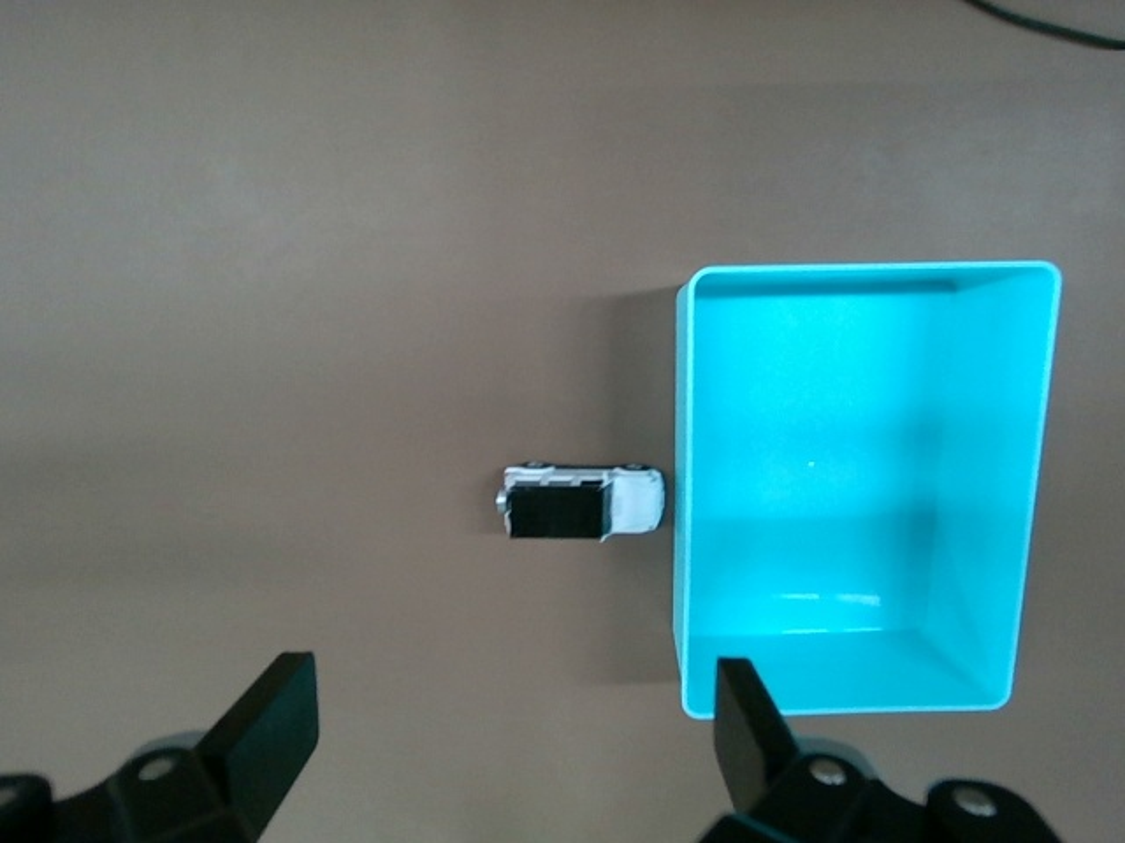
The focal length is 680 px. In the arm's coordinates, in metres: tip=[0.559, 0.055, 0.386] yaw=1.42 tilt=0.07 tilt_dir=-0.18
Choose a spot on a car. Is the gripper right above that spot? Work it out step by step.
Car: at (580, 503)
Going straight down, the gripper lands at: (547, 424)
Gap right in the picture ≈ 0.022 m
Gap up in the picture ≈ -0.047 m
Picture right, in the arm's axes = (cos(yaw), sin(yaw)) = (cos(1.42), sin(1.42)) = (0.150, 0.989)
Picture up, in the arm's axes = (-sin(yaw), cos(yaw)) = (-0.989, 0.150)
Move = gap right · picture right + gap up · picture up = 0.022 · (0.150, 0.989) + (-0.047) · (-0.989, 0.150) = (0.050, 0.015) m
Goal = tip + move = (0.559, 0.055) + (0.050, 0.015) = (0.609, 0.070) m
Distance to move = √(0.050² + 0.015²) = 0.052 m
Lined up (within 0.02 m)? 0.052 ≥ 0.02, so no
